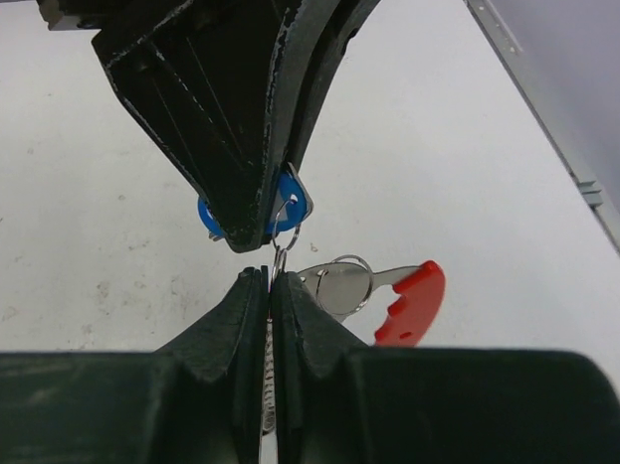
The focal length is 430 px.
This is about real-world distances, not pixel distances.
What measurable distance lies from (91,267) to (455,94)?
0.443 m

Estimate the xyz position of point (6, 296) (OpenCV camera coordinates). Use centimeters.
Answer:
(-26.8, 5.7, 36.0)

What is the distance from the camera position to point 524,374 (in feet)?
0.112

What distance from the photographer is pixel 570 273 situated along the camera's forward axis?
41.2 cm

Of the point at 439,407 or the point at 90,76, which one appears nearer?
the point at 439,407

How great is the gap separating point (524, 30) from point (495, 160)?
8.94 inches

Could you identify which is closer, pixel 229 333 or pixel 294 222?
pixel 229 333

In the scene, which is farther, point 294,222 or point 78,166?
point 78,166

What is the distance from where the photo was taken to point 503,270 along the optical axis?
1.339ft

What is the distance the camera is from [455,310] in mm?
385

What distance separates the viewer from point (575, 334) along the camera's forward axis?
0.382 m

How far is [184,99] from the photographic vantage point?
5.25 inches

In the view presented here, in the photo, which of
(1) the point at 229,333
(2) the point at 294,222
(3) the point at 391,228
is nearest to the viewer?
(1) the point at 229,333

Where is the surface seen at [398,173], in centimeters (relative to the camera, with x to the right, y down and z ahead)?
(9.1, -6.1, 45.8)

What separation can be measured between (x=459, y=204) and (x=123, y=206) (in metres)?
0.334

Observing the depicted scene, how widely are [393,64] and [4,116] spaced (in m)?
0.466

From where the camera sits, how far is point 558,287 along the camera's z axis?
1.324ft

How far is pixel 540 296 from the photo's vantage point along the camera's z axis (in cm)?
39.8

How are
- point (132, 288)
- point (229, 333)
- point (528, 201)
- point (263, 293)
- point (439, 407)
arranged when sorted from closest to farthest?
point (439, 407) < point (229, 333) < point (263, 293) < point (132, 288) < point (528, 201)

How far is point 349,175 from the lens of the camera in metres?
0.451

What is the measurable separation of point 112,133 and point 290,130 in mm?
392

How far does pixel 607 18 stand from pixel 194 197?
45.3cm

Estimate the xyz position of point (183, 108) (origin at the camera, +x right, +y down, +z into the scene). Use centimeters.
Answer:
(-4.1, -4.0, 13.5)
